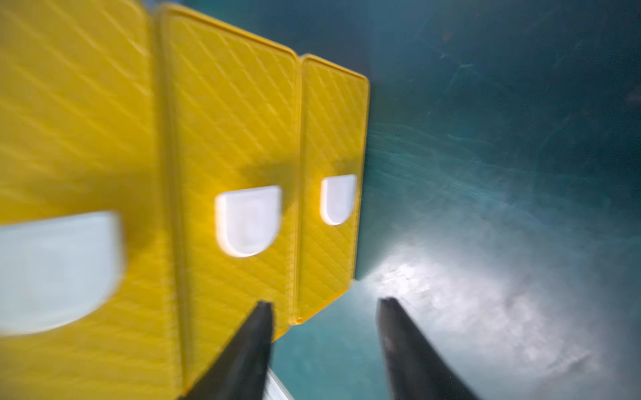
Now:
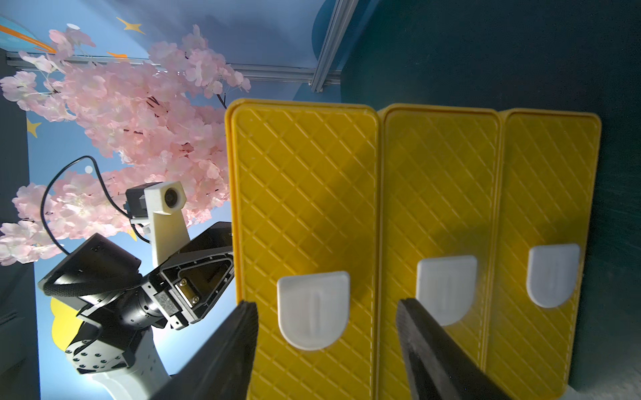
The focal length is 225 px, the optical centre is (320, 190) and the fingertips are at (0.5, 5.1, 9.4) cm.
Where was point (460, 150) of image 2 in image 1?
[261, 82]
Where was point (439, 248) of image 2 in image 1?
[246, 182]
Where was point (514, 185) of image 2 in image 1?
[312, 126]
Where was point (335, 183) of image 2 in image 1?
[74, 92]
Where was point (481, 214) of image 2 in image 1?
[285, 149]
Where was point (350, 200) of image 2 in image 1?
[107, 120]
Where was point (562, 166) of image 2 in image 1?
[344, 112]
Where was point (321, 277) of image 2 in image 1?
[54, 224]
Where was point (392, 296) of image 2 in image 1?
[192, 239]
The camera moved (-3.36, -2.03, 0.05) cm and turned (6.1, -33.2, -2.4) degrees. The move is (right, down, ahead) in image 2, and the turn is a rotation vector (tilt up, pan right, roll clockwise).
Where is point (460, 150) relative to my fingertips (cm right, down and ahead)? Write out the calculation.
In image 1: (261, 82)
Lens distortion: small
Corrected for the turn = (261, 82) rotated by (-6.1, 33.2, 2.4) degrees = (399, 109)
Parallax in x = 399 − 460 = -61 px
Pixels from centre = 399 − 320 = 79 px
Depth = (focal length × move right − pixels from centre × move ahead) ÷ parallax = (225 × (-3.36) − 79 × 0.05) ÷ (-61) = (-756 − 3.95) ÷ (-61) = -759.95 ÷ (-61) = 12.5 cm
Right of the camera = (x − centre x) × depth ÷ focal length = (460 − 320) × 12.5 ÷ 225 = 7.8 cm
Down from the camera = (y − centre y) × depth ÷ focal length = (150 − 190) × 12.5 ÷ 225 = -2.2 cm
Offset = (right, down, depth) − fingertips = (7.8, -2.2, 12.5) − (0.5, 5.1, 9.4) = (7.3, -7.3, 3.1) cm
Between the fingers? no
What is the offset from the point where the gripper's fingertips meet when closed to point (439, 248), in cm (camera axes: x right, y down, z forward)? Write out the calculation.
In image 1: (246, 182)
Lens distortion: small
Corrected for the turn = (246, 182) rotated by (-6.1, 33.2, 2.4) degrees = (380, 206)
Parallax in x = 380 − 439 = -59 px
Pixels from centre = 380 − 320 = 60 px
Depth = (focal length × move right − pixels from centre × move ahead) ÷ parallax = (225 × (-3.36) − 60 × 0.05) ÷ (-59) = (-756 − 3) ÷ (-59) = -759 ÷ (-59) = 12.9 cm
Right of the camera = (x − centre x) × depth ÷ focal length = (439 − 320) × 12.9 ÷ 225 = 6.8 cm
Down from the camera = (y − centre y) × depth ÷ focal length = (248 − 190) × 12.9 ÷ 225 = 3.3 cm
Offset = (right, down, depth) − fingertips = (6.8, 3.3, 12.9) − (0.5, 5.1, 9.4) = (6.3, -1.8, 3.5) cm
Between the fingers? no
